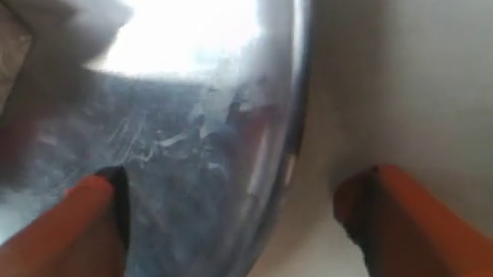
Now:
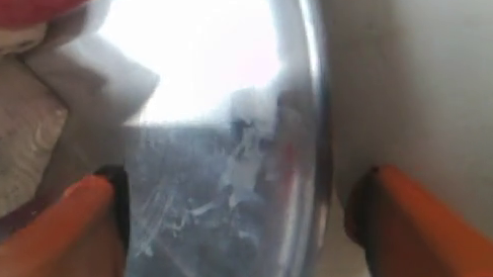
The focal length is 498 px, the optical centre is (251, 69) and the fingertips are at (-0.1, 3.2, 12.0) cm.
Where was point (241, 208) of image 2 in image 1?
[212, 140]
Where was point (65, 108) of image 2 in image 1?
[29, 34]
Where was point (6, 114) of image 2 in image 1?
out of view
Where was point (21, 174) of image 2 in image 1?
out of view
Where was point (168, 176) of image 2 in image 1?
[137, 107]
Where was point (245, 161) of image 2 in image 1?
[219, 92]
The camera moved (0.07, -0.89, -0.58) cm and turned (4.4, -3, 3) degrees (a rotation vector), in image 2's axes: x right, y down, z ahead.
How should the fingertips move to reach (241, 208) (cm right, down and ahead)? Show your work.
Match in image 1: (212, 140)
Lens distortion: small
With the camera's turn undone = (212, 140) rotated by (-4.4, 3, -3) degrees = (243, 181)
Disparity in y = 181 - 208 = -27 px
Pixels from centre = 181 - 69 = 112 px
Depth = (focal length * move down - pixels from centre * move ahead) / disparity = (498 * (-0.89) - 112 * (-0.58)) / (-27) = (-443.22 - (-64.96)) / (-27) = -378.26 / (-27) = 14.0 cm
Right of the camera = (x - centre x) * depth / focal length = (241 - 251) * 14.0 / 498 = -0.3 cm
Down from the camera = (y - centre y) * depth / focal length = (208 - 69) * 14.0 / 498 = 3.9 cm
From the fingertips = (right, down, depth) - fingertips = (-0.3, 3.9, 14.0) - (-0.1, 3.2, 12.0) = (-0.2, 0.7, 2.0) cm
Between the fingers? no
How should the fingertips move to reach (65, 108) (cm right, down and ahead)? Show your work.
Match in image 1: (29, 34)
Lens distortion: small
With the camera's turn undone = (29, 34) rotated by (-4.4, 3, -3) degrees = (59, 83)
Disparity in y = 83 - 108 = -25 px
Pixels from centre = 83 - 69 = 14 px
Depth = (focal length * move down - pixels from centre * move ahead) / disparity = (498 * (-0.89) - 14 * (-0.58)) / (-25) = (-443.22 - (-8.12)) / (-25) = -435.1 / (-25) = 17.4 cm
Right of the camera = (x - centre x) * depth / focal length = (65 - 251) * 17.4 / 498 = -6.5 cm
Down from the camera = (y - centre y) * depth / focal length = (108 - 69) * 17.4 / 498 = 1.4 cm
From the fingertips = (right, down, depth) - fingertips = (-6.5, 1.4, 17.4) - (-0.1, 3.2, 12.0) = (-6.4, -1.8, 5.4) cm
Between the fingers? no
